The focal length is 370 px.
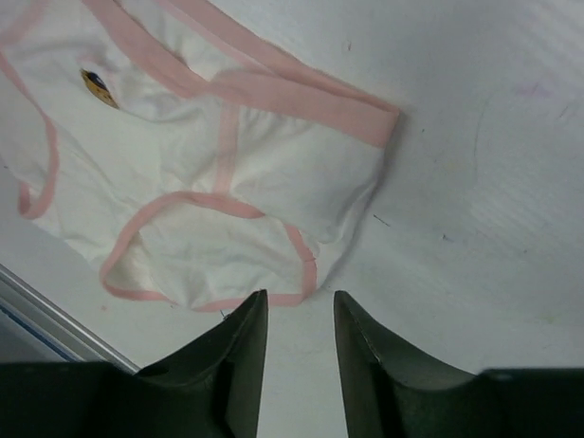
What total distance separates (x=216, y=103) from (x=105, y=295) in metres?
0.21

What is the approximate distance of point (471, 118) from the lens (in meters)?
0.15

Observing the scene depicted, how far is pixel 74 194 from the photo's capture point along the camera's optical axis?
0.27 meters

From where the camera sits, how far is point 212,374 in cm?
6.7

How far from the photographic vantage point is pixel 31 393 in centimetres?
3.2

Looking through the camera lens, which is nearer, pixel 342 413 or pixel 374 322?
pixel 374 322

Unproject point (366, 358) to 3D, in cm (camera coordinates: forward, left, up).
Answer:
(7.9, -1.6, -3.0)

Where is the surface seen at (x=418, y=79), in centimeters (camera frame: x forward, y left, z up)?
(15.3, -5.3, 5.8)

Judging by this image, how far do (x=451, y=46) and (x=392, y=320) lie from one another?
0.14m

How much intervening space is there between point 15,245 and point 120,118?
20.7 cm

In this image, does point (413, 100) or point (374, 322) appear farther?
point (413, 100)

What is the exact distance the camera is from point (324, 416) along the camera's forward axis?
28.0 centimetres

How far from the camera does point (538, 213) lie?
0.16 m

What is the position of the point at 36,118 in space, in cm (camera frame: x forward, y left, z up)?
(25.3, 17.1, 6.7)

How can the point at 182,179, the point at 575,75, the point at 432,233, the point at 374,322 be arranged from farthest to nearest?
the point at 182,179 > the point at 432,233 > the point at 575,75 > the point at 374,322

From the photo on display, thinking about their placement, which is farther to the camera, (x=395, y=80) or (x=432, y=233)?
(x=432, y=233)

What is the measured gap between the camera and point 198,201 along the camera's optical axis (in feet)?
0.75

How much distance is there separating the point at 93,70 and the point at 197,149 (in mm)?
75

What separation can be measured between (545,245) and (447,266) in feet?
0.14

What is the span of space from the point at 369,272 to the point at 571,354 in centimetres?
10.8

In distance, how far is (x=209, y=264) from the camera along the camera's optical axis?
253 millimetres

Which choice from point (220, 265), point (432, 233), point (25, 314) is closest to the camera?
point (432, 233)

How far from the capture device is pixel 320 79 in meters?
0.17
